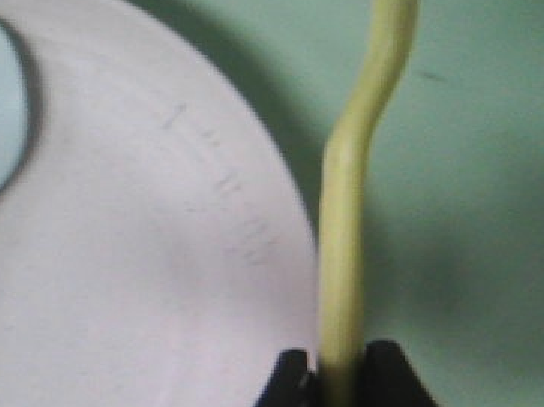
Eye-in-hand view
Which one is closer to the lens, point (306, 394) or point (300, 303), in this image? point (306, 394)
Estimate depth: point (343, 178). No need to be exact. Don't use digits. twelve centimetres
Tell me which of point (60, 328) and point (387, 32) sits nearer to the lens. point (387, 32)
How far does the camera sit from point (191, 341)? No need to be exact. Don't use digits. twenty-one centimetres
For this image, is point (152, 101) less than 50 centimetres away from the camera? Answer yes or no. yes
